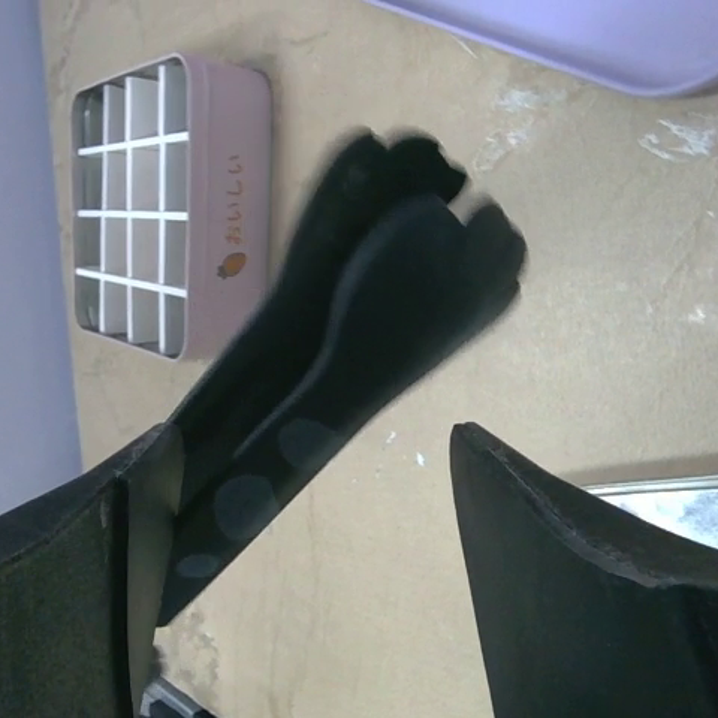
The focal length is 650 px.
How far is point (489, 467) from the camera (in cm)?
11.5
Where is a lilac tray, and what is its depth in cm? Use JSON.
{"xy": [657, 48], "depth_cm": 22.6}
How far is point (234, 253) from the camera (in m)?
0.397
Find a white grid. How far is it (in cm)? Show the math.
Location: (132, 268)
Edges: (131, 75), (131, 343)
Size in the image = 343 − 75 = 268 px
Physical size ≈ 17.8 cm
Distance from the camera = focal length × physical size / size in the image = 650 × 17.8 / 268 = 43.2 cm
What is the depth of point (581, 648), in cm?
7.5
